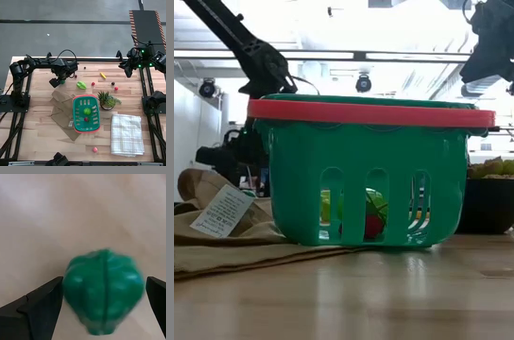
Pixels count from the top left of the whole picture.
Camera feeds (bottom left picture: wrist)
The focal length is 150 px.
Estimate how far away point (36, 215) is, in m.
0.114
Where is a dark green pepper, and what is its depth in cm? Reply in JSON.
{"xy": [103, 289], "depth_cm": 8.2}
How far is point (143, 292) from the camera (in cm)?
9.2
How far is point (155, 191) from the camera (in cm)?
10.8
